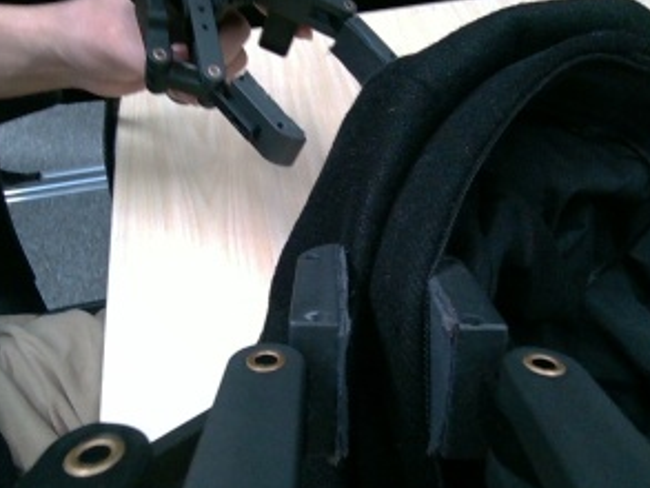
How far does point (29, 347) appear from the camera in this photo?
0.374 meters

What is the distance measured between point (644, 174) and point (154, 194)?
29.6 centimetres

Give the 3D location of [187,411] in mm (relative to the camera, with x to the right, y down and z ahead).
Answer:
(-73, 89, 254)

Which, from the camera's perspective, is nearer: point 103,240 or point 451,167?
point 451,167

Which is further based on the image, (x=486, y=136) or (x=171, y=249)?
(x=171, y=249)

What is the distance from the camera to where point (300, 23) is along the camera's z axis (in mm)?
255

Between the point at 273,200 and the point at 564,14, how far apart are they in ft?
0.831

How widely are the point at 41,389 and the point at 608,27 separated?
396 millimetres

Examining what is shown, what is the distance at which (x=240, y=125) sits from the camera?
0.218m

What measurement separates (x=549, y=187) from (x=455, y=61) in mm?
71

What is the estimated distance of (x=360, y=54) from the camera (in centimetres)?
25.4

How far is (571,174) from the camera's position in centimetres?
14.9

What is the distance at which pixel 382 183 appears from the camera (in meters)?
0.089

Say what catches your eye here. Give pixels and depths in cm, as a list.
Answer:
- black cloth hat (524, 171): 14.8 cm

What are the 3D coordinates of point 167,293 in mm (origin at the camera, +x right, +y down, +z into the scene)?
(-97, 31, 298)

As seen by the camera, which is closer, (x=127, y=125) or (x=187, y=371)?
(x=187, y=371)

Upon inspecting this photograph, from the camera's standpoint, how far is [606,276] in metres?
0.168

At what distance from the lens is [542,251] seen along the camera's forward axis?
14.7 centimetres
